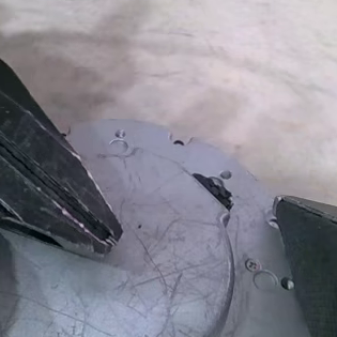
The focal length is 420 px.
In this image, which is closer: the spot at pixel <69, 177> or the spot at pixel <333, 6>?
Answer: spot at pixel <69, 177>
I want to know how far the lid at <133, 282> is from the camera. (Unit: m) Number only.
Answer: 0.085
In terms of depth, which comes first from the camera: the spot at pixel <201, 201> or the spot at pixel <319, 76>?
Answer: spot at pixel <201, 201>
